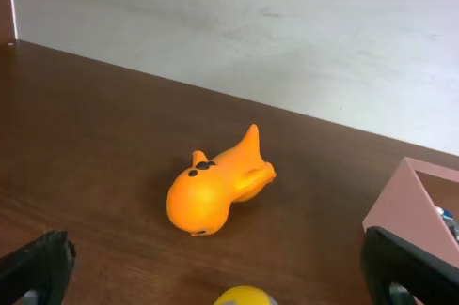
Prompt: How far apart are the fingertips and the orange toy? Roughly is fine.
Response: 20cm from the fingertips.

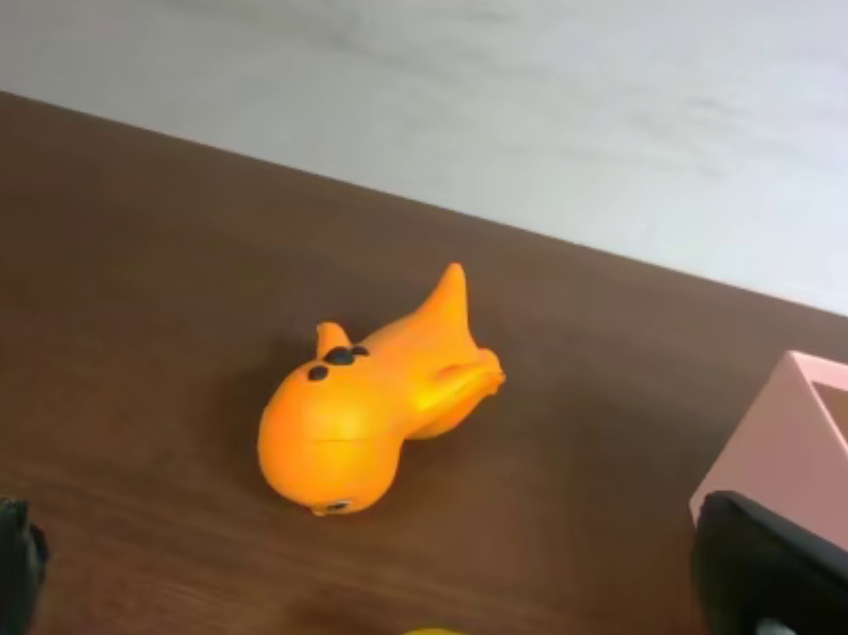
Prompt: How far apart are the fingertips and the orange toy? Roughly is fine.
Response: 21cm from the fingertips.

